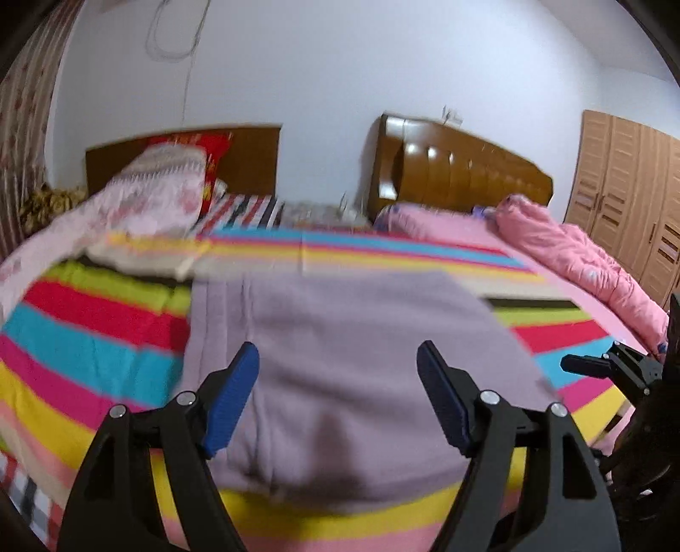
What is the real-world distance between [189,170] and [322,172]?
33.01 inches

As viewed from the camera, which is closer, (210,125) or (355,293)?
(355,293)

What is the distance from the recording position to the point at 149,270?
0.33 metres

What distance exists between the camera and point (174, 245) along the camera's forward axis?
42.0 cm

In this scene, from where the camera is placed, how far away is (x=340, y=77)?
127.6 cm

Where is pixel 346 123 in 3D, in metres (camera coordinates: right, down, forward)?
(0.053, -0.983, 1.438)

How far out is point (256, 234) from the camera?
52.4cm

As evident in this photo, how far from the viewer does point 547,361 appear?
0.27 meters

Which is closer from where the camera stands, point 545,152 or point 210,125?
point 210,125

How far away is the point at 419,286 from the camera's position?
0.29 metres

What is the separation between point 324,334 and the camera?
0.20 m

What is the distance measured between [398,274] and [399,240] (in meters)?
0.34

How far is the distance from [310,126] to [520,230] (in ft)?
4.41

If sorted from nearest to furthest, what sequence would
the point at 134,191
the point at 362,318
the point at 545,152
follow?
the point at 362,318
the point at 134,191
the point at 545,152

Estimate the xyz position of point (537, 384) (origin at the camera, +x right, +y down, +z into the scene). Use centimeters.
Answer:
(18.8, 9.8, 18.1)

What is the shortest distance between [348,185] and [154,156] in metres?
1.20

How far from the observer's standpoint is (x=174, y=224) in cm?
83.7
